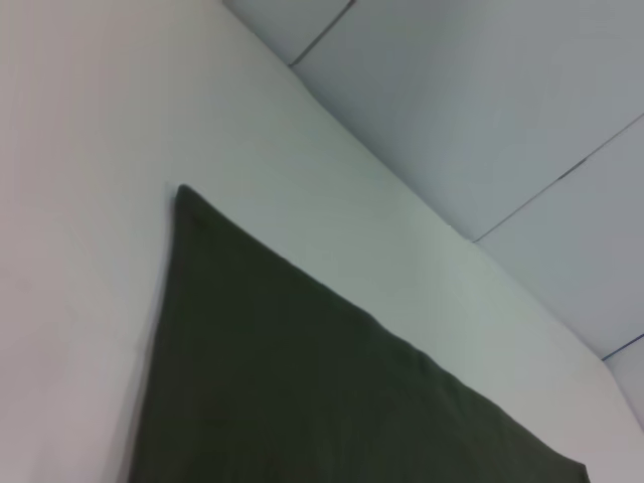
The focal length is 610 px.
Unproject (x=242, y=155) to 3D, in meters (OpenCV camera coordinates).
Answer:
(-0.063, -0.077, 0.526)

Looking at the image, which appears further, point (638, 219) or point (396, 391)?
point (638, 219)

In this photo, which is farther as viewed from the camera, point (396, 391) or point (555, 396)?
point (555, 396)

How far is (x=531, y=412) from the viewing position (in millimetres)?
652

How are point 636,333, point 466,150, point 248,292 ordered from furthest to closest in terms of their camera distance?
point 636,333 → point 466,150 → point 248,292

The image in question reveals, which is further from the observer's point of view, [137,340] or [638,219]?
[638,219]

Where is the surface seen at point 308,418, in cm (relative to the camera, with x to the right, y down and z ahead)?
(-0.4, 10.2, 36.2)

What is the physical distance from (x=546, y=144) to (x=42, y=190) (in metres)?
0.695

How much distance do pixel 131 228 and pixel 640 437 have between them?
35.02 inches

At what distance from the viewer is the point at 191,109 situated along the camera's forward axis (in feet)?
1.679

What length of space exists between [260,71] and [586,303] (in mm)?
644

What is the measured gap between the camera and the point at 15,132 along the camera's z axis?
1.096 feet

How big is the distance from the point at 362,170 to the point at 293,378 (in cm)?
43.2

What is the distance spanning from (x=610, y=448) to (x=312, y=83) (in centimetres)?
59.9

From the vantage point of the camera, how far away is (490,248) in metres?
0.935

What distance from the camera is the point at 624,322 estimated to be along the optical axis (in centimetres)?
101.4

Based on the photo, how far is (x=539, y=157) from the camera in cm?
84.7

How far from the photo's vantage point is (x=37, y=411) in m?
0.241

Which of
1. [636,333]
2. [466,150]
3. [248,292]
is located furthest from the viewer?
[636,333]

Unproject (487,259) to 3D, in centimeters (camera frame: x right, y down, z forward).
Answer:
(26.5, 2.2, 94.7)

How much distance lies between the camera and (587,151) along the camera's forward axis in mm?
840

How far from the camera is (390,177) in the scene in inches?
33.18

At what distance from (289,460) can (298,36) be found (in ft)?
1.893
